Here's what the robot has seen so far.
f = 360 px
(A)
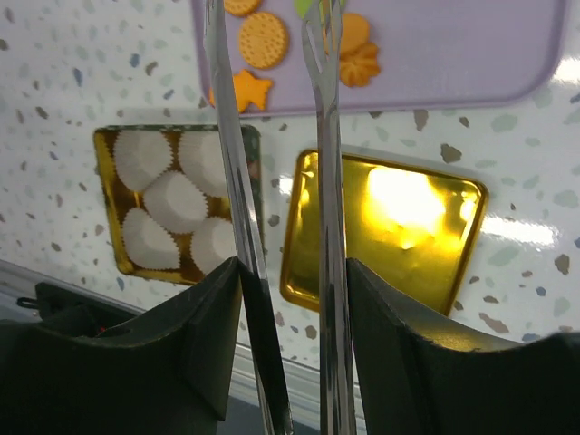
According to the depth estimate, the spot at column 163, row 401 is 6.3 cm from the camera.
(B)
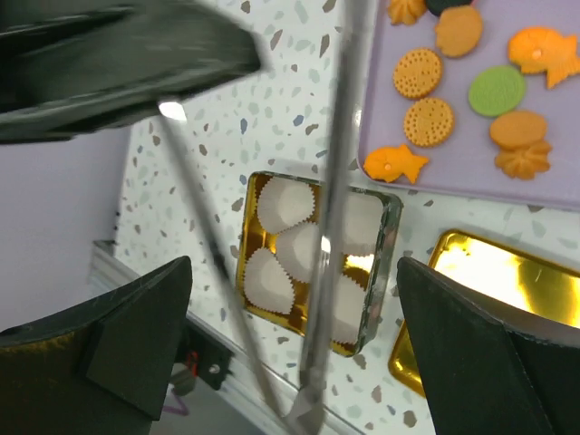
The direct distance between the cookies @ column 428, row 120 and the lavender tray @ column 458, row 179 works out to 6.4 cm.
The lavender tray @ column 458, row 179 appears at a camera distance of 34.2 cm.
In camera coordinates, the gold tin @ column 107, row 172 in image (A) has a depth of 39.3 cm.
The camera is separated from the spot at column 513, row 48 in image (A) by 27.0 cm.
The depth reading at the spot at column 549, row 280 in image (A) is 31.5 cm.
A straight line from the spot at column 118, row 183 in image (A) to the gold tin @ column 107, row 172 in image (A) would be 1.7 cm long.
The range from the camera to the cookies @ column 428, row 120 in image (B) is 34.4 cm.
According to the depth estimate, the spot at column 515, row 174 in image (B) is 31.2 cm from the camera.
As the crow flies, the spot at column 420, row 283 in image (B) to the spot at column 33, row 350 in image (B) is 10.7 cm.
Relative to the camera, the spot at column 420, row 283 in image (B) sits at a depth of 12.3 cm.
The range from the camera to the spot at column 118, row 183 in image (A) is 40.5 cm.
